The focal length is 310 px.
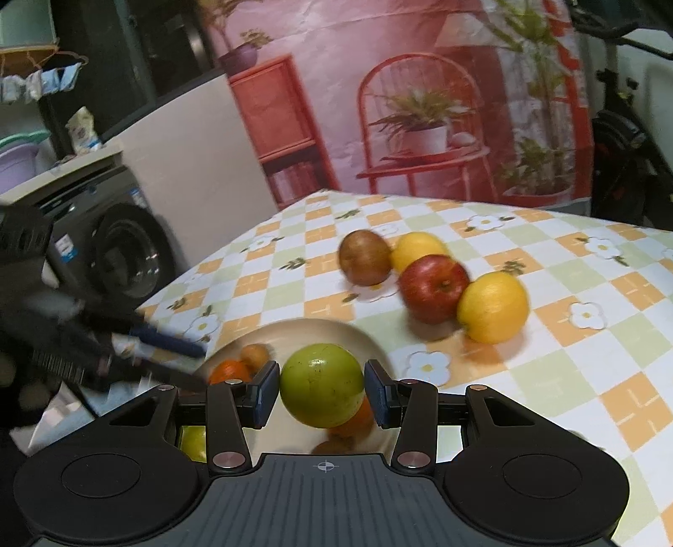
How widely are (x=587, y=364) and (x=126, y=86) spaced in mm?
1813

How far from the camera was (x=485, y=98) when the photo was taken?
2.480 ft

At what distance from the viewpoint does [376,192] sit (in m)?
0.967

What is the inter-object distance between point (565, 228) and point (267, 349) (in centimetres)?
41.4

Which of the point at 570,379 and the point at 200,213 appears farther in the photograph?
the point at 200,213

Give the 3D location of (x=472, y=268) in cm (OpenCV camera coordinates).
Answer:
(16.9, -2.9, 32.7)

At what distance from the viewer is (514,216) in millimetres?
394

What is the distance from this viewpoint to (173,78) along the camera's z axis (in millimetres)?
1088

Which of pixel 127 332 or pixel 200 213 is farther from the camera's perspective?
pixel 200 213

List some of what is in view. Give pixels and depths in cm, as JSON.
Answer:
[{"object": "green apple", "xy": [322, 385], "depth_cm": 13.1}, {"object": "slick-looking printed tablecloth", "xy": [547, 358], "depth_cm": 19.9}]

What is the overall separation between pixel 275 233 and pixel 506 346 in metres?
0.478

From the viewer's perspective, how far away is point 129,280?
121.8cm

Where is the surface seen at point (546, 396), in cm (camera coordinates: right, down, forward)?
(16.0, 7.4, 17.4)

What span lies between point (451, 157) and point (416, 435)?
1018 millimetres

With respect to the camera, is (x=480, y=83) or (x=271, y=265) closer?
(x=271, y=265)

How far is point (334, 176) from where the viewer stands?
93.2 centimetres

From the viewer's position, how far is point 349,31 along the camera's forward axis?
67.1 centimetres

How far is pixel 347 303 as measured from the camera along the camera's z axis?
0.348 metres
